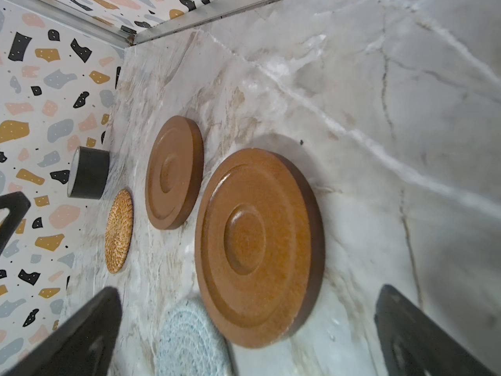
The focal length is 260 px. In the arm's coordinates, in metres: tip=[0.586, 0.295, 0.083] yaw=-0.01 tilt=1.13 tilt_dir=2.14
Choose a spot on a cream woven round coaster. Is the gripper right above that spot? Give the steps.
Cream woven round coaster: pixel (119, 227)
Going straight down, the gripper lands at: (328, 290)
Error right in the picture ≈ -0.322 m
Error up in the picture ≈ 0.059 m
Picture right, in the arm's axes = (cos(yaw), sin(yaw)) = (cos(-0.01), sin(-0.01)) = (1.000, -0.010)
Picture up, in the arm's axes = (-sin(yaw), cos(yaw)) = (0.010, 1.000)
Move = error right × picture right + error up × picture up = -0.322 × (1.000, -0.010) + 0.059 × (0.010, 1.000) = (-0.321, 0.062) m
New position = tip + move = (0.586, 0.295) + (-0.321, 0.062) = (0.265, 0.357) m
Distance to move = √((-0.321)² + 0.062²) = 0.327 m
Lined up (within 0.02 m)? 0.327 ≥ 0.02, so no
